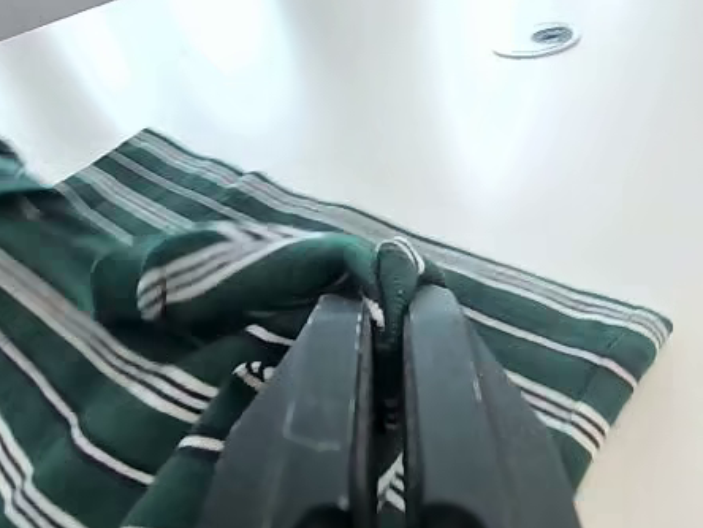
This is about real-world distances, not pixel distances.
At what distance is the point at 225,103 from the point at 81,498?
0.984ft

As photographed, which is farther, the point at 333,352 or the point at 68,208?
the point at 68,208

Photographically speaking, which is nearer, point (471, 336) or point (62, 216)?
point (471, 336)

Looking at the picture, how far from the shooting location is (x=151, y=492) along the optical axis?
13.8cm

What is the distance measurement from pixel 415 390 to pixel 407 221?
153mm

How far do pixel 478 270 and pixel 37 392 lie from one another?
0.561 feet

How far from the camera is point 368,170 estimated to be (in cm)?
25.2

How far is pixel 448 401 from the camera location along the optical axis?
0.061 metres

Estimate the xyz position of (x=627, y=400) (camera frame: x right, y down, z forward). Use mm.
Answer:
(75, 37, 127)

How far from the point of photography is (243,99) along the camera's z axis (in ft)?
1.238

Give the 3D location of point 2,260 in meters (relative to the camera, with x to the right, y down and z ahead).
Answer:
(-0.169, -0.001, 0.242)

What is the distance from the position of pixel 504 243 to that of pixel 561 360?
5.9 cm

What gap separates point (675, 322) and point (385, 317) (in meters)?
0.109

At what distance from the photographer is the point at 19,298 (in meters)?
0.223

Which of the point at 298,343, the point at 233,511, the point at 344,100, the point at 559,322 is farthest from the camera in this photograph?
the point at 344,100

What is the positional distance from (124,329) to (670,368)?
0.621 ft

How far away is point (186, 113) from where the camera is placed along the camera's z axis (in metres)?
0.379

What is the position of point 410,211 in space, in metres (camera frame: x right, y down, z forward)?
(0.027, -0.024, 0.216)

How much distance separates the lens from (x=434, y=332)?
0.073 metres

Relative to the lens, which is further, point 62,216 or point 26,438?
point 62,216

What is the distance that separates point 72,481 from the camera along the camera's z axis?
15.2cm

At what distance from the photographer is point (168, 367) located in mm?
173

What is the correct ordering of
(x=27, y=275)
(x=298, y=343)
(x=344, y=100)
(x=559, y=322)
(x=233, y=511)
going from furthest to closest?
1. (x=344, y=100)
2. (x=27, y=275)
3. (x=559, y=322)
4. (x=298, y=343)
5. (x=233, y=511)
